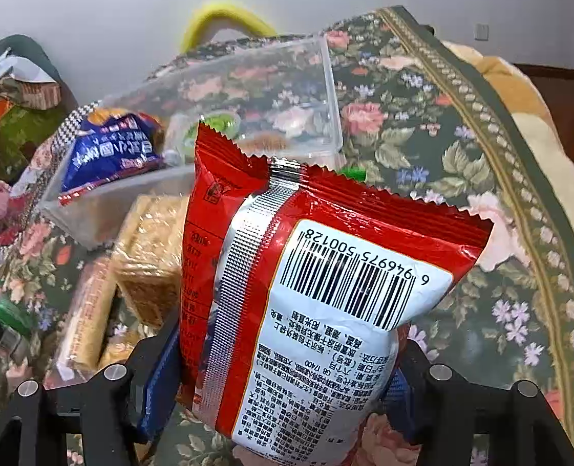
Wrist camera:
- How far into the scene is point [254, 301], counting from the camera? In millimeters, please.
- ~76 mm
- How far into the scene is point [250, 54], counting from the camera? In millimeters, please.
- ~261 mm
- How far into the scene is point [268, 165], counting from the camera? In millimeters, please.
- ~84 mm
- How far into the scene is point [254, 398], counting from the camera? In millimeters, please.
- ~81 mm
- How far into the scene is point [290, 223], counting from the camera? In millimeters, please.
- ~75 mm
- How far into the scene is point [77, 60], counting from the camera? In millimeters, please.
- ~1162 mm
